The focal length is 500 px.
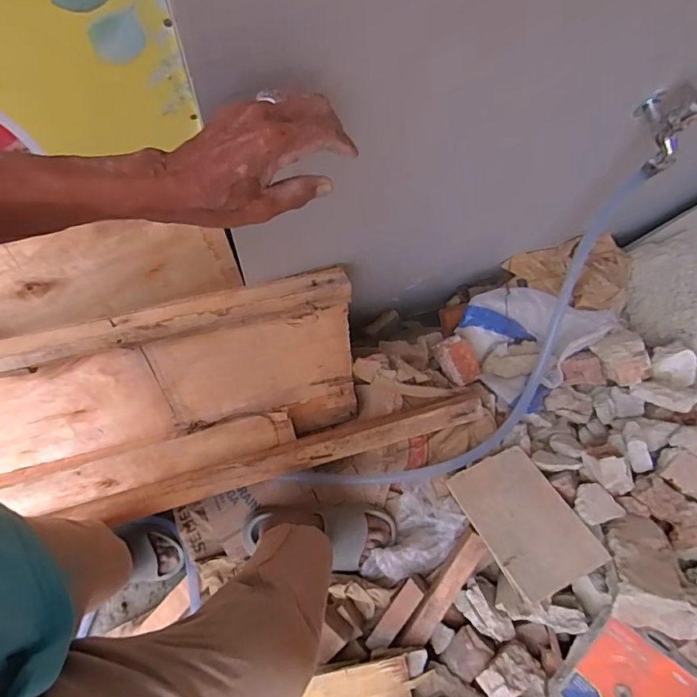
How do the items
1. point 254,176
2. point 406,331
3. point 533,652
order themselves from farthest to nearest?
point 406,331 → point 533,652 → point 254,176

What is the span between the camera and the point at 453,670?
0.806 m

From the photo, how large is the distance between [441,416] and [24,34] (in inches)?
30.86

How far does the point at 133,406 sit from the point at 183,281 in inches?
9.62

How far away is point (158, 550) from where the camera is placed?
3.346ft

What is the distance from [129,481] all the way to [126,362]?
25.4cm

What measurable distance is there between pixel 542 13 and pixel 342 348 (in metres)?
0.535

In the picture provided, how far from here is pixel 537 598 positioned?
0.750 meters

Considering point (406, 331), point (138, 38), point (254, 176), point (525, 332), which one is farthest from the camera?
point (406, 331)

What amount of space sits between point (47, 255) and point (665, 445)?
107.2cm

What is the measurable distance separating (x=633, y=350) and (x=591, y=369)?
2.99 inches

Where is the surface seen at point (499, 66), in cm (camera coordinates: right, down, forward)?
(17.5, -33.2, 60.7)

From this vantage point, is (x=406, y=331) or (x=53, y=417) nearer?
(x=53, y=417)

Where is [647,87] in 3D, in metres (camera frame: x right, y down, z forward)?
(0.356, -0.312, 0.631)

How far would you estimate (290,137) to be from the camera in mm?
340

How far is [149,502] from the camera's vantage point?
82.5cm

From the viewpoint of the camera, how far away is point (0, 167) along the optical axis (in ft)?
1.028

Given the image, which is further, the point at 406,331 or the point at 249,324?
the point at 406,331

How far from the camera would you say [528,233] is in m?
0.906

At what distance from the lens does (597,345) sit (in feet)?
3.147

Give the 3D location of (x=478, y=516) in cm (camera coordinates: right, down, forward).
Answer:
(21.4, 28.1, 84.1)

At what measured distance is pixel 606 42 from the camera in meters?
0.589

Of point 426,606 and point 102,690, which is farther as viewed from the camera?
point 426,606
